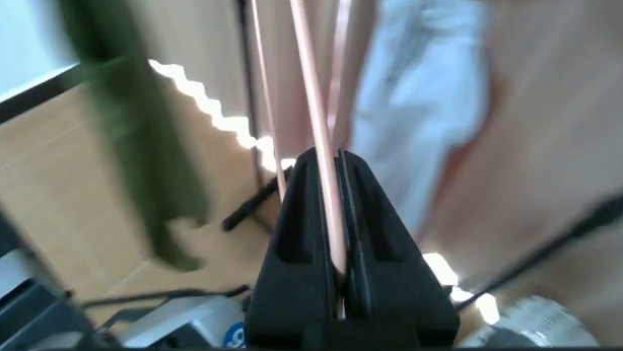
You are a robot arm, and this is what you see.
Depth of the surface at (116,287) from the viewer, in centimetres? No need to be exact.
About 109 cm
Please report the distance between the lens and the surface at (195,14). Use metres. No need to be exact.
About 0.98 m
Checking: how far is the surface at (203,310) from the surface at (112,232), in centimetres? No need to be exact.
About 62 cm
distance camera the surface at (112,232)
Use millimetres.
About 1199 mm
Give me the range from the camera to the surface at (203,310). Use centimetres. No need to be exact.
About 81 cm
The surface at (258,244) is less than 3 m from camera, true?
Yes
